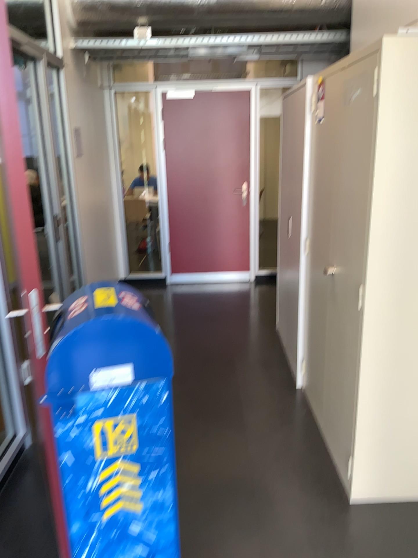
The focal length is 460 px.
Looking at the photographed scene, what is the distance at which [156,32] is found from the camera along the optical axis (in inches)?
146

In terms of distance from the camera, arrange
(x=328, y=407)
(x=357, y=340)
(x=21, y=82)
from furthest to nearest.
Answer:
(x=21, y=82), (x=328, y=407), (x=357, y=340)

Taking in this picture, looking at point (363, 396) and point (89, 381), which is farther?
point (363, 396)

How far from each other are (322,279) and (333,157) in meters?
0.65

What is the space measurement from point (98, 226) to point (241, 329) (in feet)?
5.16

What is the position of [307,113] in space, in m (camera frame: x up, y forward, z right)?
(0.87, 2.52, 0.54)

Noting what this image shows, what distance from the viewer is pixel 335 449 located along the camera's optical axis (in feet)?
7.09

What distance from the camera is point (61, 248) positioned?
131 inches

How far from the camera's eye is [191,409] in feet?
9.41

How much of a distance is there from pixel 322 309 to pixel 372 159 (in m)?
0.96

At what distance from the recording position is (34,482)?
2.26 metres

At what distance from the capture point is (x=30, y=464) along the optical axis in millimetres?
2418

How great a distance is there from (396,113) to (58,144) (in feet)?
8.26

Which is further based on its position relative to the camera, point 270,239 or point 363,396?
point 270,239

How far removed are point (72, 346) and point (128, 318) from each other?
0.60 ft

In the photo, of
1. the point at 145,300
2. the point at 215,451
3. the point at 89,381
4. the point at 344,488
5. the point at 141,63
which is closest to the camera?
the point at 89,381

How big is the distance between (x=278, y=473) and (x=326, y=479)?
23 centimetres

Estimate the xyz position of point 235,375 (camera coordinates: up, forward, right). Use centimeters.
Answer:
(-73, 330, 19)

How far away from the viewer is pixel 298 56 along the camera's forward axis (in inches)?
149

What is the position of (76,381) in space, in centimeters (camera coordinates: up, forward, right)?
(-32, 135, -39)

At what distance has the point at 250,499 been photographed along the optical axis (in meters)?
2.12

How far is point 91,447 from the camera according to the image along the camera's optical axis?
143 cm

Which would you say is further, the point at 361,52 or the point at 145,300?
the point at 145,300
